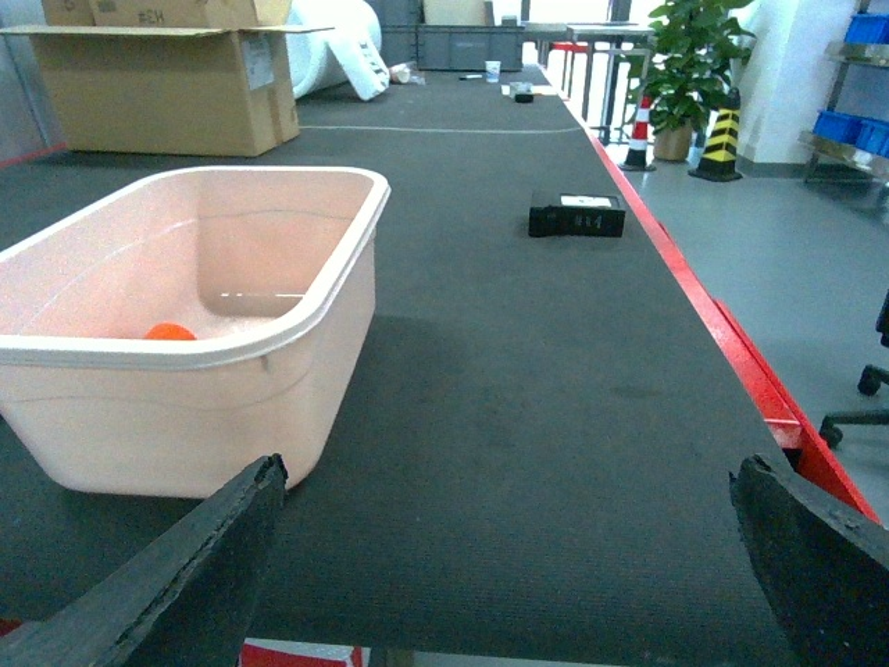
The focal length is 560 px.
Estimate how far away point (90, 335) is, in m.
0.433
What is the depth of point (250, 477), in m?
0.092
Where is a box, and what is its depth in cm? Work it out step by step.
Location: (575, 217)
Opposite edges: (528, 213), (625, 213)
Apparent size = 625 − 528 = 97 px
Actual size ≈ 14.2 cm
Depth = focal length × actual size / apparent size = 560 × 14.2 / 97 = 82.0 cm
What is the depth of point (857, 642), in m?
0.072
